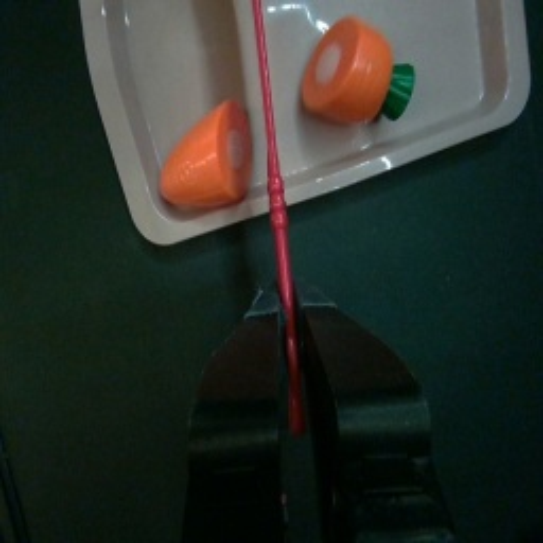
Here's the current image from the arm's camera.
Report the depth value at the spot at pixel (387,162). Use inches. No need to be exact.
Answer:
7
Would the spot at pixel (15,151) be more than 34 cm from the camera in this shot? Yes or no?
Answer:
no
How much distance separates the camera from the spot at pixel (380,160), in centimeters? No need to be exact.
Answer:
17
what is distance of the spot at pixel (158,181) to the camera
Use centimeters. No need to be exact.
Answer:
17
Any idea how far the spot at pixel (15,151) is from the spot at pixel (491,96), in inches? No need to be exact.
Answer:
10
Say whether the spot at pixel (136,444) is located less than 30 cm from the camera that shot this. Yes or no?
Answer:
yes
